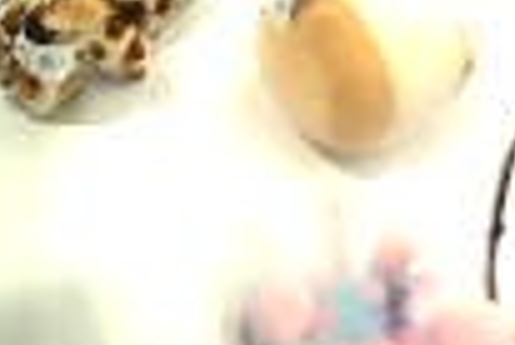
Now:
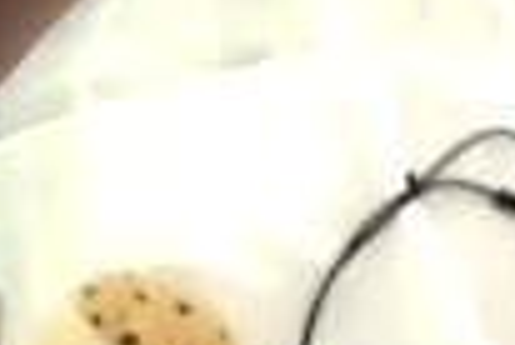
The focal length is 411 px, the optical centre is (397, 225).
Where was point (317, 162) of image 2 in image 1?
[501, 39]
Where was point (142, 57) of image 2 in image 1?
out of view
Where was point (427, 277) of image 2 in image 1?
out of view
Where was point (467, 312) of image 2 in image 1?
out of view
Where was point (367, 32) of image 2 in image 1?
out of view
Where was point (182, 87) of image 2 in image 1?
out of view
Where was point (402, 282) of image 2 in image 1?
out of view
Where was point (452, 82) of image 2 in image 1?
out of view
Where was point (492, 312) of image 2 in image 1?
out of view
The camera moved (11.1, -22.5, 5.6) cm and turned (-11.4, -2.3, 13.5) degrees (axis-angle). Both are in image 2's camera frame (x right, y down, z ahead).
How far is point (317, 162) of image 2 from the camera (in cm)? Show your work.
Same point in image 1: (501, 39)
Lens distortion: too large to triangulate
Estimated depth ~ 25.6 cm
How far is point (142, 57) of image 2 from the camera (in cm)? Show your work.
Same point in image 1: out of view, so can't triangulate
Estimated depth ~ 23.8 cm
